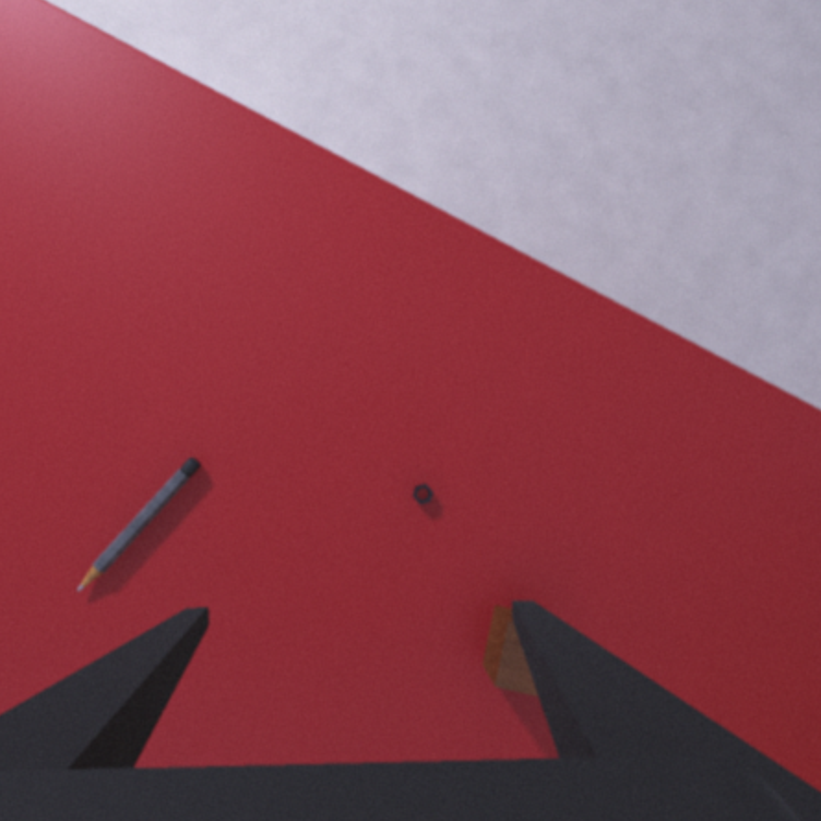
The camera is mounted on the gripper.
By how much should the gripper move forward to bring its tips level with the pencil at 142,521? 15.9 cm
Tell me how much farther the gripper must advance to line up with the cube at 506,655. 13.2 cm
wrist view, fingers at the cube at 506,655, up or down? Down
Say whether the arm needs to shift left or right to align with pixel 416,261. Right
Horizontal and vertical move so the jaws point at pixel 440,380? Right: 3.2 cm; up: 4.2 cm
